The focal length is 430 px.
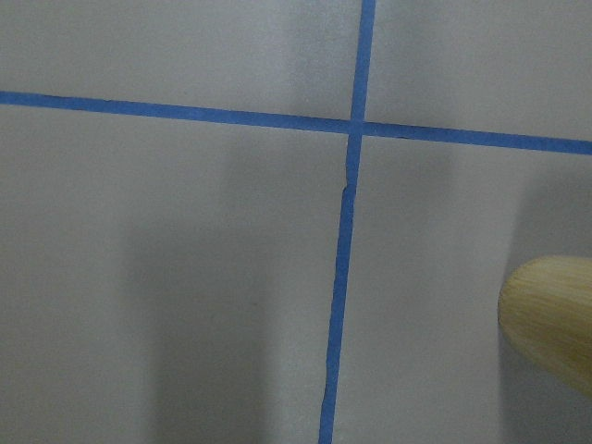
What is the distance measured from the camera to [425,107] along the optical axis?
31.8 centimetres

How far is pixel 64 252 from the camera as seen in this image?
32.7 centimetres

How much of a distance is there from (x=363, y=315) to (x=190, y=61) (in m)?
0.232

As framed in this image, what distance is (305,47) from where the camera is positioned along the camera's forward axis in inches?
12.61

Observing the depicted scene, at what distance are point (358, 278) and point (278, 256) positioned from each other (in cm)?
6.2

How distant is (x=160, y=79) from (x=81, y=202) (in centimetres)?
11.1

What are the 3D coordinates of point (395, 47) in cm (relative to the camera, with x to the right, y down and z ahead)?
(7.3, -12.9, 31.8)

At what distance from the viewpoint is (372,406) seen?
0.321 m

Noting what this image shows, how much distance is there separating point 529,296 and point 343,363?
0.452 feet

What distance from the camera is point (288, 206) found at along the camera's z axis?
1.056 feet

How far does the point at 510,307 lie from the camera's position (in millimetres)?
300

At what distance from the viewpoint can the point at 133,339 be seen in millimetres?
326

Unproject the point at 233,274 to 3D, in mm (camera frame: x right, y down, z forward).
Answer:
(-48, 41, 324)

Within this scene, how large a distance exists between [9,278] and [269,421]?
0.228 meters

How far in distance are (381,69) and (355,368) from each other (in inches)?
8.84

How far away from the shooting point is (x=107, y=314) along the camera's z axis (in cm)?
32.7

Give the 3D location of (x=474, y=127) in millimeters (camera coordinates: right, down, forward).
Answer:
(131, -69, 316)

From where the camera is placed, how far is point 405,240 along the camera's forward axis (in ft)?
1.047
